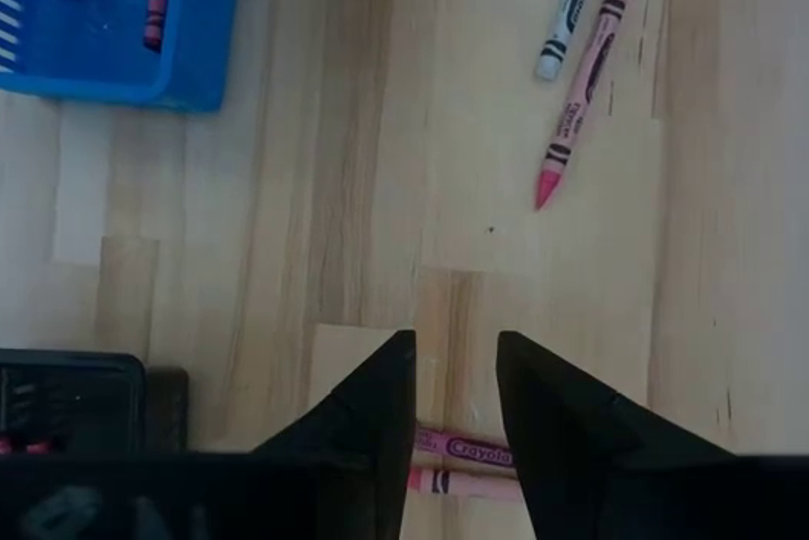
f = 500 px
Prompt: Would tapping the black basket seen at <35, 401> from the right move it closer to the middle of the image?
1. no 2. yes
Response: 1

Prompt: Would the NumPy slice img[:, img.shape[1] // 2:] include the part of the black basket seen at <35, 401>?
1. yes 2. no
Response: 2

